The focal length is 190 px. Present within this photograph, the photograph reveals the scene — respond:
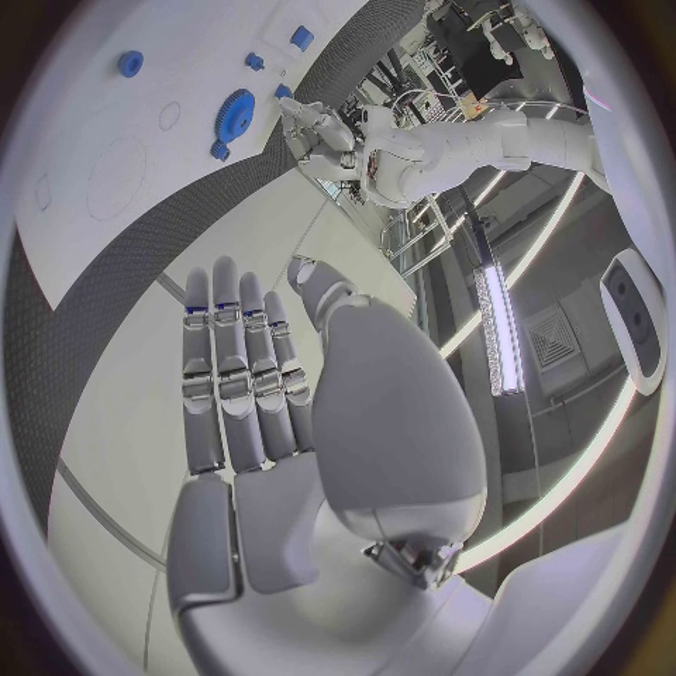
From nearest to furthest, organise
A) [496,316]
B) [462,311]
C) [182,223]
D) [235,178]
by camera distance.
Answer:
[182,223], [235,178], [496,316], [462,311]

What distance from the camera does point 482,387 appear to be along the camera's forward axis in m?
2.04

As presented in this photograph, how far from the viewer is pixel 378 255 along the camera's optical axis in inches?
61.40

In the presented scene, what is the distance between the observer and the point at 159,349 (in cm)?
92.0

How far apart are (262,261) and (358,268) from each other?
2.509 feet

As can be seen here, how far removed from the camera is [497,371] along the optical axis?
1.555 feet

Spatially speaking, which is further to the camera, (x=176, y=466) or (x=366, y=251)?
(x=366, y=251)

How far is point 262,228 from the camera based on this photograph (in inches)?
50.03

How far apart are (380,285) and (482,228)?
1.07 metres

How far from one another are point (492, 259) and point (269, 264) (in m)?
1.34

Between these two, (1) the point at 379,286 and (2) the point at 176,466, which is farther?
(1) the point at 379,286

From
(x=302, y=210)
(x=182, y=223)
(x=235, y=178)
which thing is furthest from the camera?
(x=302, y=210)

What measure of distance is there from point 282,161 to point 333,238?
1.00 meters

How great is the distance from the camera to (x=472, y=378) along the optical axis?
2202 millimetres

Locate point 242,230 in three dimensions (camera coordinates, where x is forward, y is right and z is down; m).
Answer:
(1.201, -0.639, -0.623)

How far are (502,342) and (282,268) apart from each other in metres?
1.36

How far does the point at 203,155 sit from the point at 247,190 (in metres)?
0.28

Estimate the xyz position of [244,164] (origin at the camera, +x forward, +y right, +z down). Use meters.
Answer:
(0.302, -0.178, -0.284)

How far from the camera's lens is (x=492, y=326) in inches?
20.62

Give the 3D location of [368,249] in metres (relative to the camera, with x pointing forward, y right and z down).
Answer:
(1.535, 0.306, -0.601)

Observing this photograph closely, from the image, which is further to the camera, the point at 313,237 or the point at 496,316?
the point at 313,237

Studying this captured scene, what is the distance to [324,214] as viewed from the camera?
1.39 metres

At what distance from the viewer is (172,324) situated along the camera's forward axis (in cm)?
96.4
